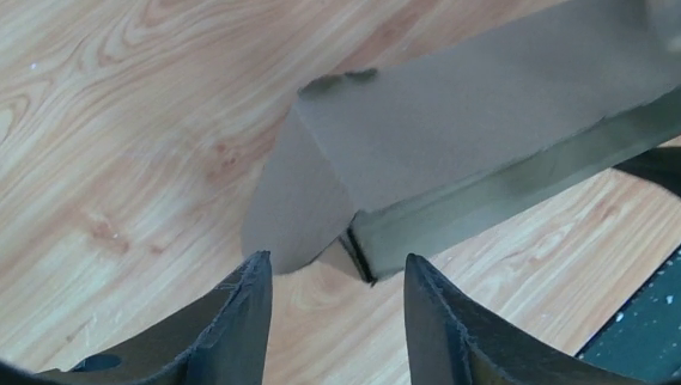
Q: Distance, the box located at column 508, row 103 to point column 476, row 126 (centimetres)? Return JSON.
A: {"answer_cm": 1.5}
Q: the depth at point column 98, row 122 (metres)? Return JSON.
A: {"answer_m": 0.332}
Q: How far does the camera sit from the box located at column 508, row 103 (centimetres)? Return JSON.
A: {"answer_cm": 17.5}
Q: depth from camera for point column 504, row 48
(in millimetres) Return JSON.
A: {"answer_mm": 189}
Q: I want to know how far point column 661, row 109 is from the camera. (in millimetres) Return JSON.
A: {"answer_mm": 181}
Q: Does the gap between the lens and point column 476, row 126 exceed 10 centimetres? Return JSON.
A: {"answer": true}
